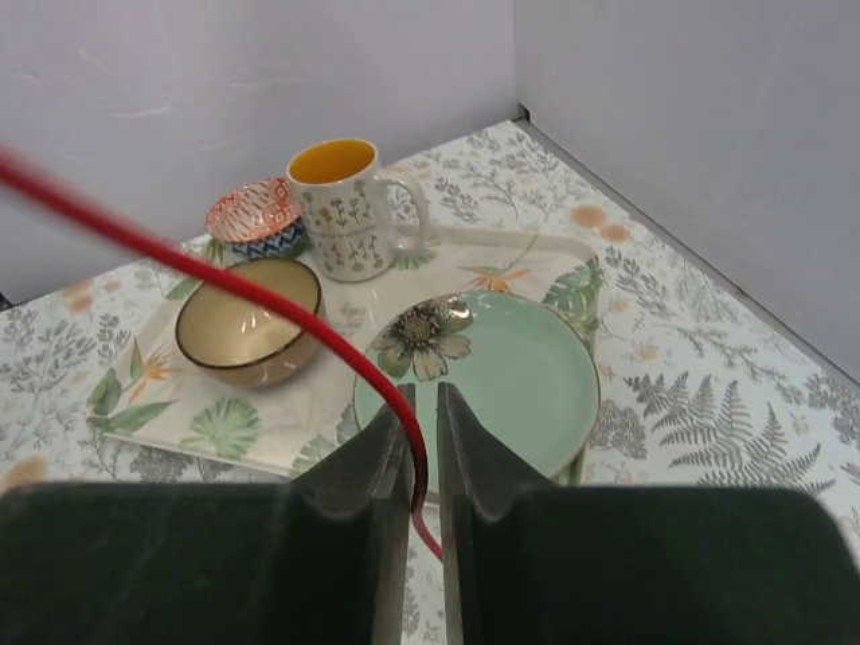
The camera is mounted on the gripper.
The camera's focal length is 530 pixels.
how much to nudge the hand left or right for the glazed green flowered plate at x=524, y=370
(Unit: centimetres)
8.0 cm to the right
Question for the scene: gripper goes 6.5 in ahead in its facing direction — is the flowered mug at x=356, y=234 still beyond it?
yes
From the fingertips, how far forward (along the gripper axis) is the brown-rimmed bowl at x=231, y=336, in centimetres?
around 22.9 cm
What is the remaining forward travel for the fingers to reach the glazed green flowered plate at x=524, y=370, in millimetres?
around 180 mm
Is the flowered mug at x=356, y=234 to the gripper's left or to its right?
left
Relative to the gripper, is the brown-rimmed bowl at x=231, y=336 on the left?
yes
